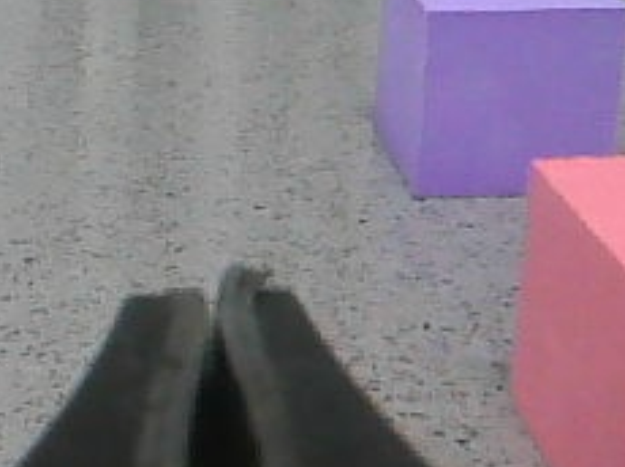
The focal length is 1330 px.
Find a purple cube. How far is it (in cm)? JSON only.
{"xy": [504, 50], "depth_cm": 38.9}
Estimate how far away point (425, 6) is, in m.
0.39
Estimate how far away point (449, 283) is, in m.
0.35
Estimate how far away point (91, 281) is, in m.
0.35
